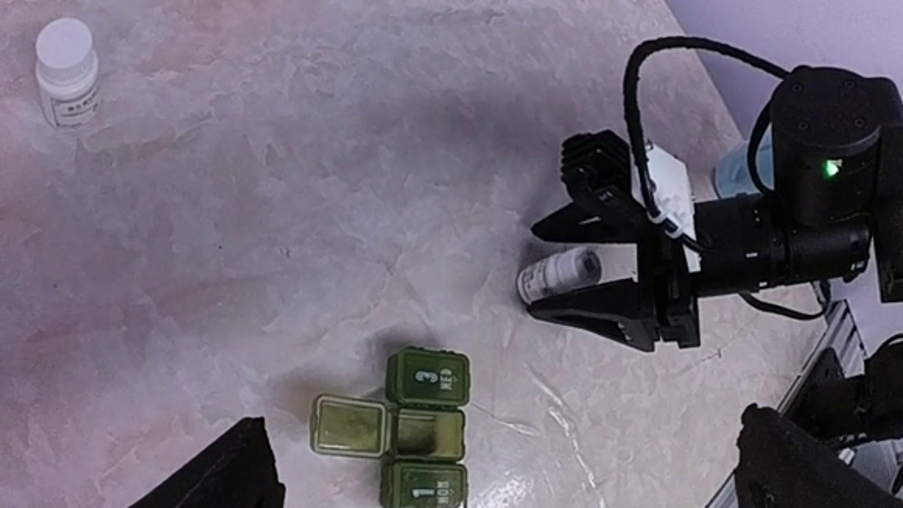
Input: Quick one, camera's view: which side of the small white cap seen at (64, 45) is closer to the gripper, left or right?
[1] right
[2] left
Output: 1
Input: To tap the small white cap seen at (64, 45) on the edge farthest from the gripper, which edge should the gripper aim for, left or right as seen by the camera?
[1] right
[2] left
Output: 2
